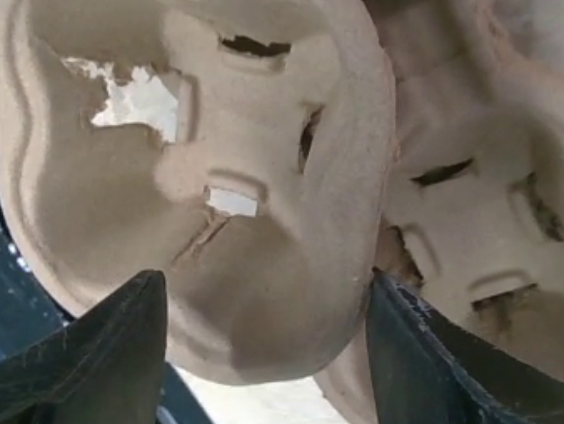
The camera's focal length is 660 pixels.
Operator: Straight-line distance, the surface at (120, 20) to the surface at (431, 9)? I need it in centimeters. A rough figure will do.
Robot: About 8 centimeters.
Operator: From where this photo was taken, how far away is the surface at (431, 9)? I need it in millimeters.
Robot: It's about 163 millimeters away.
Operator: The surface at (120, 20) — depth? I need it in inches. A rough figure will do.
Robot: Close to 6 inches.
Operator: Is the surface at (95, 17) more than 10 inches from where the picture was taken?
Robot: Nope
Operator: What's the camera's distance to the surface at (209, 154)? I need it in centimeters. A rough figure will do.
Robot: Looks like 19 centimeters.
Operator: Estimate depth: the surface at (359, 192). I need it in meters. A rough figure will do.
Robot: Around 0.13 meters.
